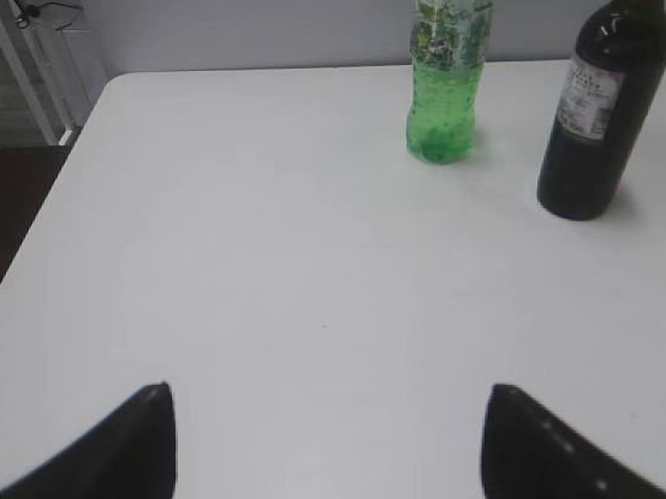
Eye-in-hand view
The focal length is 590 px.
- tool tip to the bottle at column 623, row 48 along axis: 12.0 in
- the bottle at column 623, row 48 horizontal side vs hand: right
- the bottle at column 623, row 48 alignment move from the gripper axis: right 7.5 in, up 2.9 in
